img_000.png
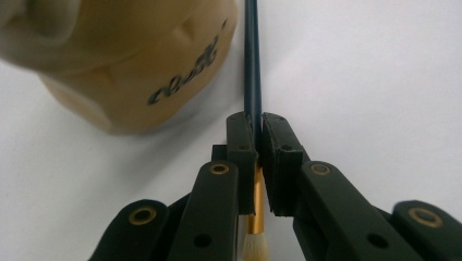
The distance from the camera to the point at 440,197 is 11.4cm.
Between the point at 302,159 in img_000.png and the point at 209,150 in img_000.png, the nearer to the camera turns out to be the point at 302,159 in img_000.png.
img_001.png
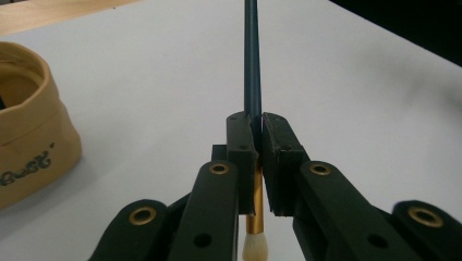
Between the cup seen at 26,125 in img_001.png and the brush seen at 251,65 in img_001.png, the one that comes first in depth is the brush.
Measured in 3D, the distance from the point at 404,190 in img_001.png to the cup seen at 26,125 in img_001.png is 31.4cm.
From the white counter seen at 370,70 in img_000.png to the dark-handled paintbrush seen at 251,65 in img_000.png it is 6.5cm.
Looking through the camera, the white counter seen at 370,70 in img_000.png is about 12.4cm away.
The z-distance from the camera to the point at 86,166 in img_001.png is 18.4cm.
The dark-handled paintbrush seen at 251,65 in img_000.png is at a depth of 11.4cm.
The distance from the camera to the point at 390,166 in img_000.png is 11.5cm.
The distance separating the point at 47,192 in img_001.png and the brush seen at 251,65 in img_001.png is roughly 17.1cm.
